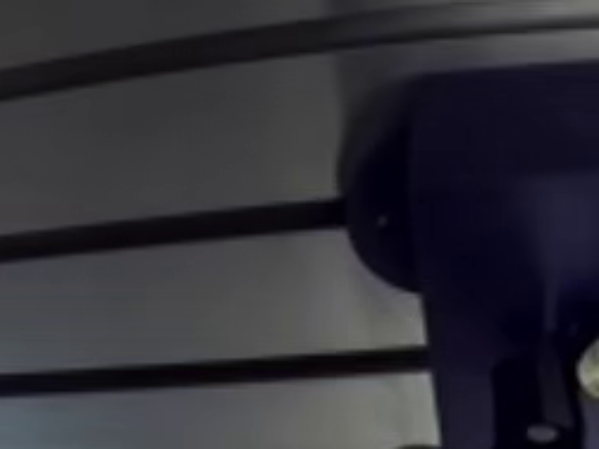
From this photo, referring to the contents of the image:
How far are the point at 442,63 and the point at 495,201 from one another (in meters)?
0.072

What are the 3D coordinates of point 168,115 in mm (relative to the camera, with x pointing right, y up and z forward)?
(-36, 29, 244)

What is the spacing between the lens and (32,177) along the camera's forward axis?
25.8 cm

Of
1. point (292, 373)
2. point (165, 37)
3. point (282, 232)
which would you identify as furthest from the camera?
point (292, 373)

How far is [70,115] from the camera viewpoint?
248mm

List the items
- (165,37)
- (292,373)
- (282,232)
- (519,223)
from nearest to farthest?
(519,223)
(165,37)
(282,232)
(292,373)

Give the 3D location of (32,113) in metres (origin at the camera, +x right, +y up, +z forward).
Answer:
(-0.076, 0.031, 0.249)

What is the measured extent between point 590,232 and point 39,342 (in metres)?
0.188

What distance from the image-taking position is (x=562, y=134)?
7.02 inches

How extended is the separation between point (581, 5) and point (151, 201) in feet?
0.418

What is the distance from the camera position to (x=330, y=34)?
0.768 ft

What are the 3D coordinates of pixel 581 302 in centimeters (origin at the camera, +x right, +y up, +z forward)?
(5.4, -1.5, 17.0)

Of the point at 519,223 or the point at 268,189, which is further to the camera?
the point at 268,189

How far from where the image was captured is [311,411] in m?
0.283

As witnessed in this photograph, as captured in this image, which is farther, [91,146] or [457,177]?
[91,146]

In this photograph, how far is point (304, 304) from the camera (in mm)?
265

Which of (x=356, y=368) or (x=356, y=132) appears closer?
(x=356, y=132)

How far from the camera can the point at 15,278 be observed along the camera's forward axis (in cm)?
27.6

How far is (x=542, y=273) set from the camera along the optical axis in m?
0.169

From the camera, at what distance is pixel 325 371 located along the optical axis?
27.9 cm

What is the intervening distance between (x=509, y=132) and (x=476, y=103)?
0.022m

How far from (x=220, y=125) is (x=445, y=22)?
0.212ft

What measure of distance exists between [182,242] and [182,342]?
0.034m
